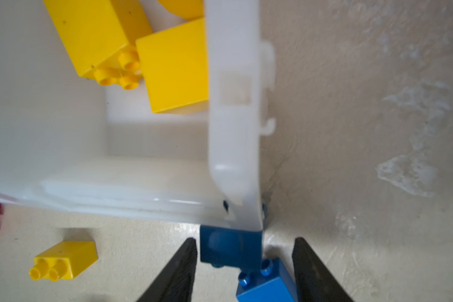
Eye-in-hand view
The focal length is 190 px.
If a text caption were centered exactly between the yellow lego at [60, 263] and the small blue brick at [269, 293], on which side of the caption would the yellow lego at [60, 263] be: right or left?
left
To drag the yellow brick at [172, 50] away from the small blue brick at [269, 293], should I pull it rightward in the picture?
no
If a sideways scanning beam hits the yellow lego at [60, 263] after the yellow brick at [172, 50], is it travelling toward the left or right?
left
If the arm drove the camera straight at either of the yellow lego at [60, 263] or the yellow brick at [172, 50] at the same speed, which would leave less time to stop before impact?
the yellow brick
Which of the yellow brick at [172, 50] or the yellow lego at [60, 263] would a ball rolled straight from the camera at constant speed hit first, if aimed at each in turn?
the yellow brick
